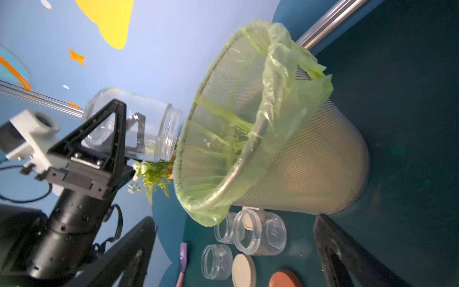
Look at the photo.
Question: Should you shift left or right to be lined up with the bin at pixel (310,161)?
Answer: right

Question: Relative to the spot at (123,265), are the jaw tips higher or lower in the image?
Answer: higher

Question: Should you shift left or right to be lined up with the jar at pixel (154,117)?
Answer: left

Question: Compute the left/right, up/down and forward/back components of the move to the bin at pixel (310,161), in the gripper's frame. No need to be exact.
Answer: right by 10 centimeters / down by 3 centimeters / forward by 10 centimeters

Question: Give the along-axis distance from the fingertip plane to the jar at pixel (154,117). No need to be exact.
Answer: 13 centimeters

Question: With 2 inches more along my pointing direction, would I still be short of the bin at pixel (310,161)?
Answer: yes

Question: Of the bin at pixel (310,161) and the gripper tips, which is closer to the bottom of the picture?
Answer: the gripper tips

